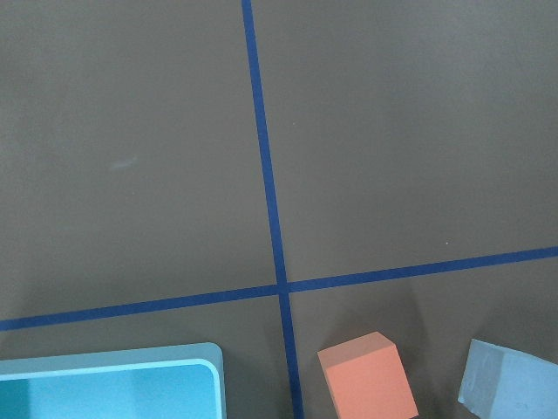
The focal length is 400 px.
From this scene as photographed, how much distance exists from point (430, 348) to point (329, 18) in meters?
0.350

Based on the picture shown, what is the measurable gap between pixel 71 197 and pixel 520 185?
1.484 feet

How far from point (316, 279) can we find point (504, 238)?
0.642 ft

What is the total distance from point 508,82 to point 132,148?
0.394 metres

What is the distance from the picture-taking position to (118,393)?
379 millimetres

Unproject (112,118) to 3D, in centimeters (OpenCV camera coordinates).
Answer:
(-16.6, -9.3, 40.5)

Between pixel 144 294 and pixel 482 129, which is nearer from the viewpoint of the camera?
pixel 144 294

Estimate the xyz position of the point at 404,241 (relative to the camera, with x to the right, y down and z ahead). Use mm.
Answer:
(125, 30, 405)

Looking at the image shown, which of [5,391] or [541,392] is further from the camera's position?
[5,391]

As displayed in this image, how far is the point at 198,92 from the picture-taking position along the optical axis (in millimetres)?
411

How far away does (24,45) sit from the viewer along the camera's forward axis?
1.341 ft

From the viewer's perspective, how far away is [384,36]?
42.3cm

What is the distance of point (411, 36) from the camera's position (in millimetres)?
424

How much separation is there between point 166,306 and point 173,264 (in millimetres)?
40

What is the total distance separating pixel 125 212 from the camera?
397 millimetres

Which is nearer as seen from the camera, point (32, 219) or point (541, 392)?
point (541, 392)

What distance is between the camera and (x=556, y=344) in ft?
1.317

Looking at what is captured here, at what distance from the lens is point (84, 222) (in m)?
0.395

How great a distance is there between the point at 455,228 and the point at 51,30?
457 mm

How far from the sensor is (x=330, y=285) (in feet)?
1.305

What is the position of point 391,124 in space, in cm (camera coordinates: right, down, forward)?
(11.5, -8.9, 41.5)
